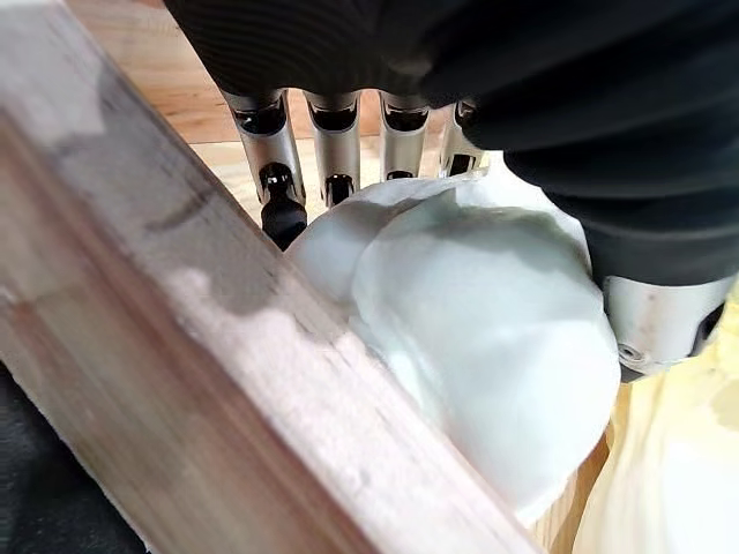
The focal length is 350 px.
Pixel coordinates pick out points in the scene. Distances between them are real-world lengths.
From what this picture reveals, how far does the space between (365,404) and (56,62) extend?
8.8cm

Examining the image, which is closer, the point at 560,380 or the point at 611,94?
the point at 611,94

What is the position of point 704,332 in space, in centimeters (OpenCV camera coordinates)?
(6.8, 0.9, 7.3)

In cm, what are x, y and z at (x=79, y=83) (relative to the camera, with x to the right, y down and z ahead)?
(-5.8, -3.9, 6.7)

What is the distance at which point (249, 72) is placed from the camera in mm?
80

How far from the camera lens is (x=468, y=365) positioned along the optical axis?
0.070 metres

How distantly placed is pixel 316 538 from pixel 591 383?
6.1 centimetres

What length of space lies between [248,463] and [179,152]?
0.062 meters

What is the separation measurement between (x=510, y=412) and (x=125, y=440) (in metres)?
0.082

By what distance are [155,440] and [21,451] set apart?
0.129 ft

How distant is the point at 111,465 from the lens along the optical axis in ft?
0.269

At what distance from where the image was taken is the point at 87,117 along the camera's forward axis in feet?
0.216

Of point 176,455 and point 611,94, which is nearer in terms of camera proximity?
point 611,94

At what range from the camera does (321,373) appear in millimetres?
67

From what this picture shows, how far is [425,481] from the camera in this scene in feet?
0.220

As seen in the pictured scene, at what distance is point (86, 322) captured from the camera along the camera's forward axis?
0.221 ft

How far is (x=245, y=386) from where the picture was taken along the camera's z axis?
60 mm

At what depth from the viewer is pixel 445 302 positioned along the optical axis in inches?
2.81

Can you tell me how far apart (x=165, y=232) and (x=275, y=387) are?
3.5cm

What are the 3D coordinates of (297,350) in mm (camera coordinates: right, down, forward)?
(-16, 12, 67)
